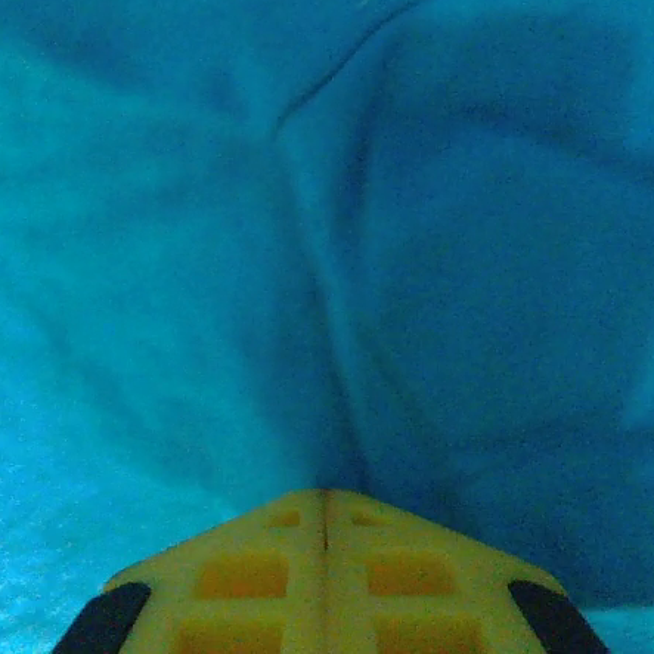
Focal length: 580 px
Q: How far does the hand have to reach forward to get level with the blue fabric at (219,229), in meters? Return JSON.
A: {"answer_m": 0.014}
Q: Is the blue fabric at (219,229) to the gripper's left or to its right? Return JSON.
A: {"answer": "left"}
